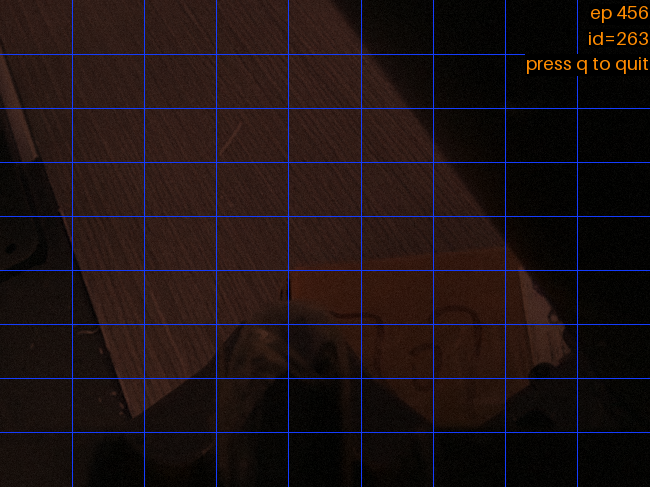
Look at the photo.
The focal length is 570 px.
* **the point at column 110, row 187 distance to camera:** 306 millimetres
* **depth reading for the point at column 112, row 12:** 377 millimetres
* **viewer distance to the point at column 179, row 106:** 329 millimetres
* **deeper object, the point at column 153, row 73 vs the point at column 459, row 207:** the point at column 153, row 73
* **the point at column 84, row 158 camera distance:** 319 millimetres
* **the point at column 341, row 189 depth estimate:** 288 millimetres
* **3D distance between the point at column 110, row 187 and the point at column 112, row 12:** 144 millimetres
